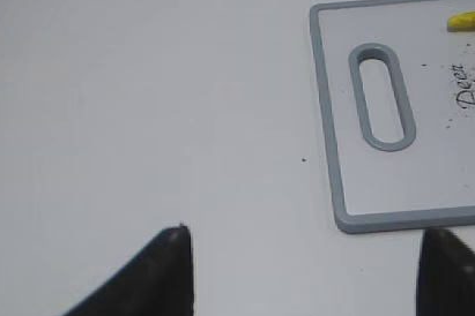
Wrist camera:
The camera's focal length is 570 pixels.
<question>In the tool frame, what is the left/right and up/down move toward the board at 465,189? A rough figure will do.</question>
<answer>11cm right, then 11cm down</answer>
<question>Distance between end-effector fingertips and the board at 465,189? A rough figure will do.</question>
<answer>Around 29cm</answer>
